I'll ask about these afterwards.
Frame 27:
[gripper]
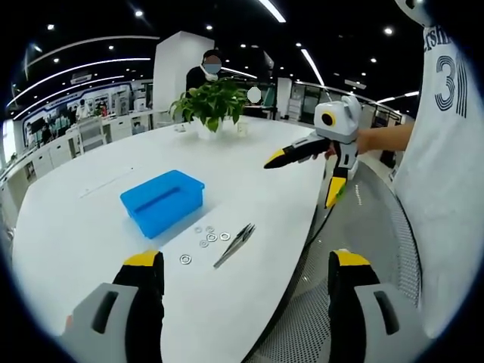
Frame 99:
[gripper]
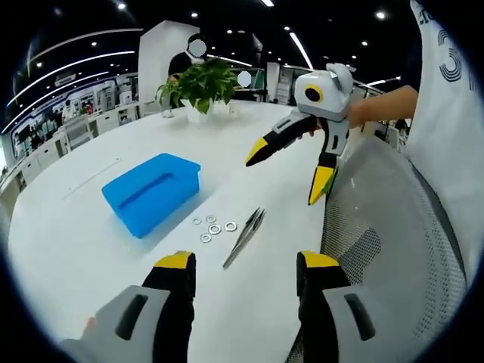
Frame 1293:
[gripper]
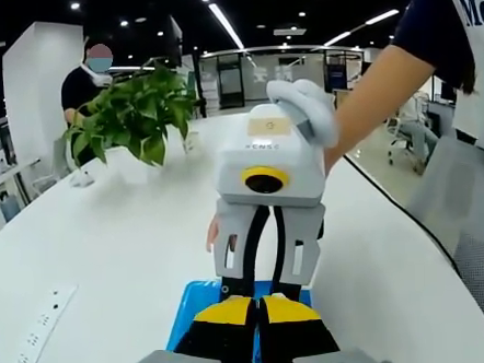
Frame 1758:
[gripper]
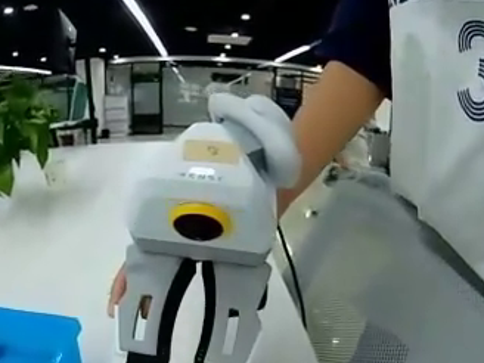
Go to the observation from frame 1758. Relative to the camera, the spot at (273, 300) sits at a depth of 37 centimetres.
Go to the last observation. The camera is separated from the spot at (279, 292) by 39 centimetres.
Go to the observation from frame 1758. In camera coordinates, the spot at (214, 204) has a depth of 13 centimetres.
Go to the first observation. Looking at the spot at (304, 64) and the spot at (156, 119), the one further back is the spot at (304, 64).
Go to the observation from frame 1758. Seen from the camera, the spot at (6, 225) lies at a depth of 51 centimetres.
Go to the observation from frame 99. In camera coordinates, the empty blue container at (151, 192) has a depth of 28 centimetres.
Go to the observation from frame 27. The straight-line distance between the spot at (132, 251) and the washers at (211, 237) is 16 centimetres.
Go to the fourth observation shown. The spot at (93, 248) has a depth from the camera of 45 centimetres.
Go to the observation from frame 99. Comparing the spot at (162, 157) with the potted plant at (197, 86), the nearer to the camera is the spot at (162, 157).
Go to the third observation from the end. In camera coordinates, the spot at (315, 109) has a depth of 19 centimetres.
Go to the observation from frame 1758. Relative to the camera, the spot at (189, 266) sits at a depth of 17 centimetres.
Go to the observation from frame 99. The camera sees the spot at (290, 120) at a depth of 22 centimetres.
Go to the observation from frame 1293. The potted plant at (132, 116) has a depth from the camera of 50 centimetres.
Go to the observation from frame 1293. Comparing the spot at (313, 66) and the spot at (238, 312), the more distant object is the spot at (313, 66).
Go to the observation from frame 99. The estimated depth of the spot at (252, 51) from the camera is 139 centimetres.
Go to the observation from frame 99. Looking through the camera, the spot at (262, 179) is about 35 centimetres away.
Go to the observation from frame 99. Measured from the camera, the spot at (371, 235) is 19 centimetres away.
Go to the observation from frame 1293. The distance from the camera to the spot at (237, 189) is 17 centimetres.
